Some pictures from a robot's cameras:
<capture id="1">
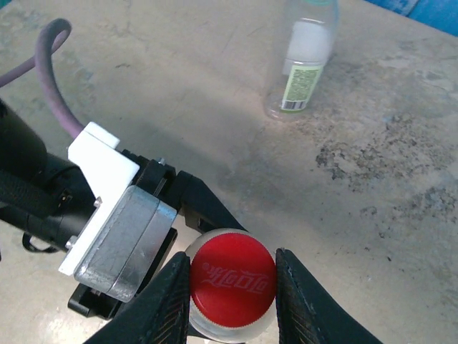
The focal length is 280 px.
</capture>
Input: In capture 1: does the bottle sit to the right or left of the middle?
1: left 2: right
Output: 2
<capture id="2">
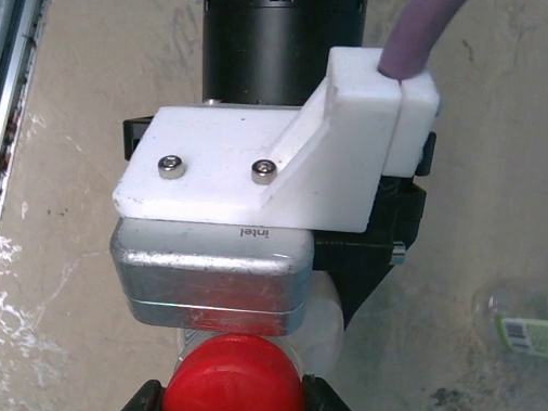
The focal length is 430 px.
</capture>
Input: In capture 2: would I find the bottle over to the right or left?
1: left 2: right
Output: 2
